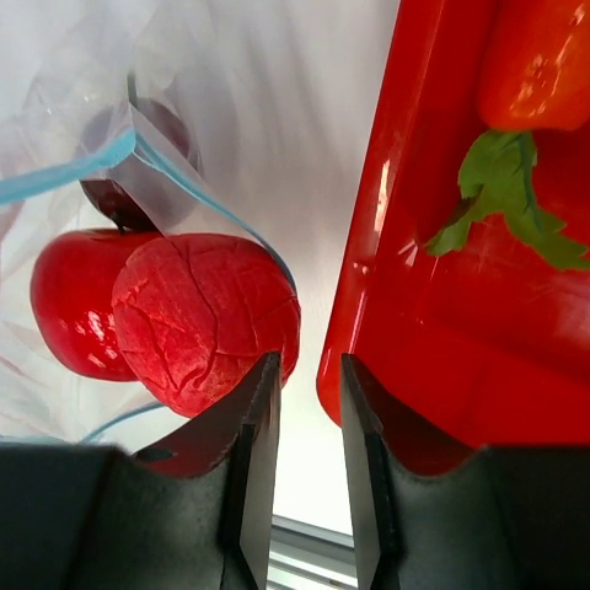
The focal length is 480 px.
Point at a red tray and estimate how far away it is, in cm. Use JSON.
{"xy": [508, 349], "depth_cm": 23.2}
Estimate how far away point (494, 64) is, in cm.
15.6
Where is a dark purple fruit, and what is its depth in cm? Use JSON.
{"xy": [106, 196], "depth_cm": 20.5}
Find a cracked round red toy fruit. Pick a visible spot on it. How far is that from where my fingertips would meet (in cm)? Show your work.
Where the fingertips would meet: at (308, 363), depth ≈ 14.9 cm
Cracked round red toy fruit: at (204, 301), depth ≈ 15.3 cm
Forward = object depth − fingertip depth = 15.3 − 14.9 = 0.4 cm
Right of the fingertips ≈ -3.3 cm
Down from the fingertips ≈ -1.9 cm
Distance = √(forward² + right² + down²) = √(0.4² + (-3.3)² + (-1.9)²) = 3.8 cm
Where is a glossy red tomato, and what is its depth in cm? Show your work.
Position in the image: (76, 269)
Opposite edges: (76, 372), (100, 230)
Apparent span = √((100 − 76)² + (372 − 230)²) = 144 px
True span ≈ 5.9 cm
Depth = focal length × true span ÷ apparent span = 480 × 5.9 ÷ 144 = 19.7 cm
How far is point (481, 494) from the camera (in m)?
0.038
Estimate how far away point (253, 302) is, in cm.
15.9
